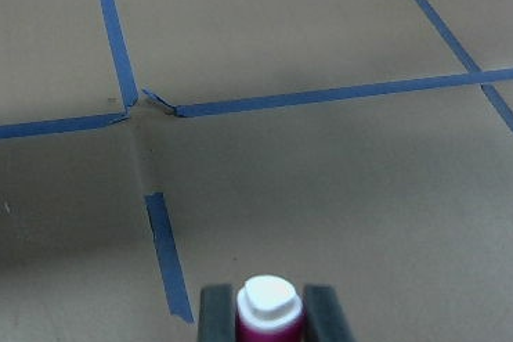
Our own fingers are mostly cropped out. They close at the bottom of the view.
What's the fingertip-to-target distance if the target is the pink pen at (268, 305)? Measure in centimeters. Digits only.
2.7
